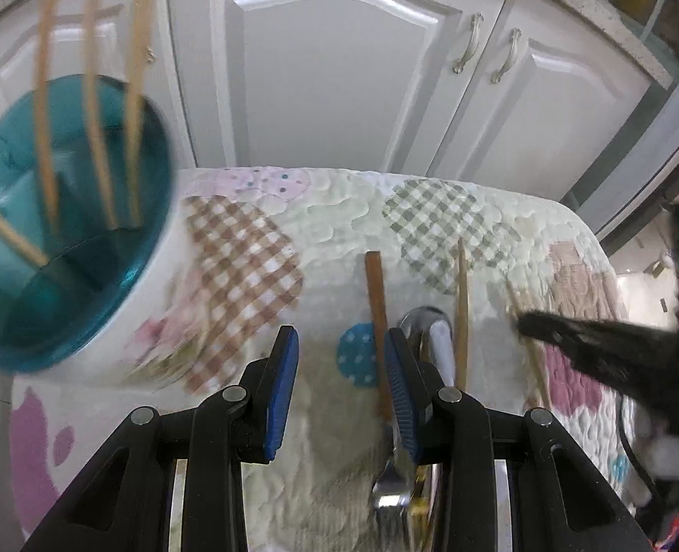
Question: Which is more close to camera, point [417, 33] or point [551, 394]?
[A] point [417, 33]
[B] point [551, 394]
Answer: B

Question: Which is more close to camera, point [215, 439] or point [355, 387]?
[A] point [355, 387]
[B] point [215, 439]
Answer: B

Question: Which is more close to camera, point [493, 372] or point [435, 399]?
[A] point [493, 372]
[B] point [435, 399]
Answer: B

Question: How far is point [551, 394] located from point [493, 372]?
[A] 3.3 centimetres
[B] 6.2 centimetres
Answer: B

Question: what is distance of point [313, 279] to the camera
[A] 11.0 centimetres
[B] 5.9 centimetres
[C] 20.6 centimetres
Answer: C

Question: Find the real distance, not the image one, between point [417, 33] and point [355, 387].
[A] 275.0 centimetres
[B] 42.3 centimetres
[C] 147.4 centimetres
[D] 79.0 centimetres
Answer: B

